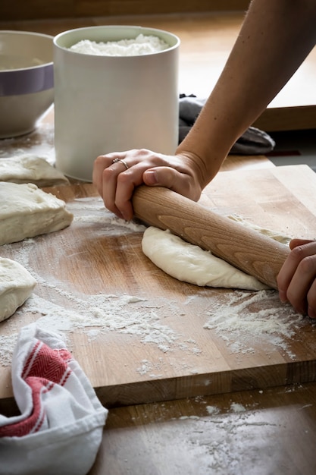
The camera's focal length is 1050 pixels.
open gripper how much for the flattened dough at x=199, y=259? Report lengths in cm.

11.1

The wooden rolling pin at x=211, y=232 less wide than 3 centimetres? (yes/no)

No

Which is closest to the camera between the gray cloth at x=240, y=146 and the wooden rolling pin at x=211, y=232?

wooden rolling pin

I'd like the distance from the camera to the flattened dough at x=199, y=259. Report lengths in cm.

155.8

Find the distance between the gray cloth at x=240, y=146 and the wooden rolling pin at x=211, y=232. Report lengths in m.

0.462

